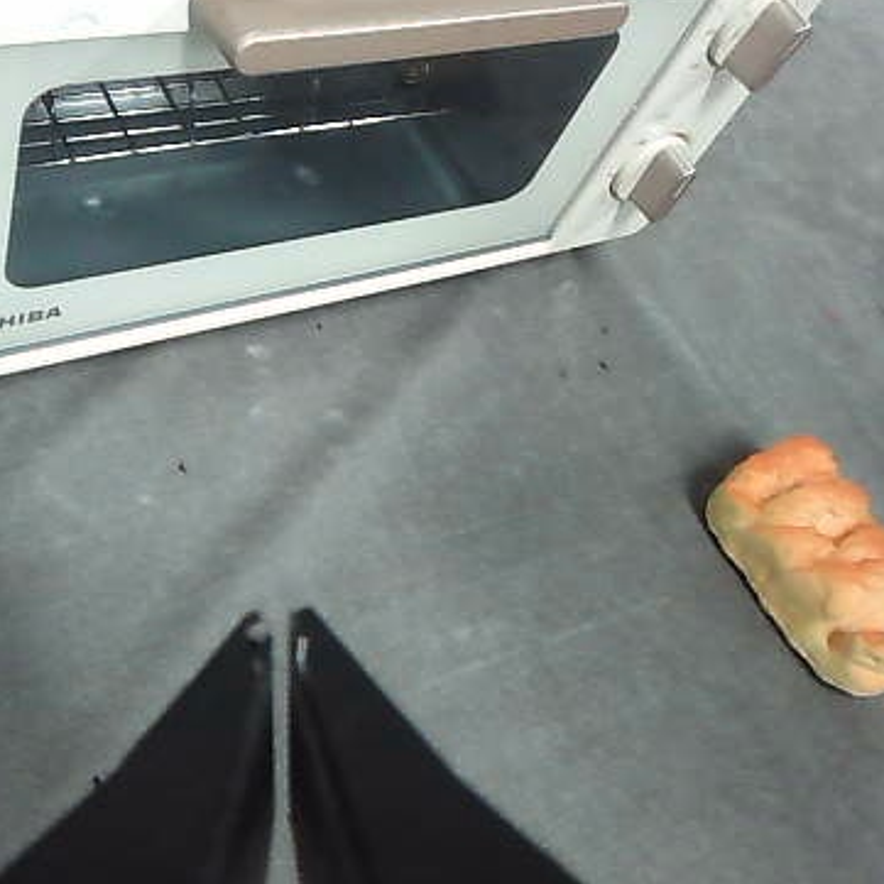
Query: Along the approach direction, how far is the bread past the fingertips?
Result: 0.243 m
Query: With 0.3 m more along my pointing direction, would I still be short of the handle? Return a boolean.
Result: false
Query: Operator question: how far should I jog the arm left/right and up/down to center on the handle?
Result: 0.023 m to the right, then 0.057 m up
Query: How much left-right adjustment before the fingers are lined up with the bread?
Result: 0.217 m to the right
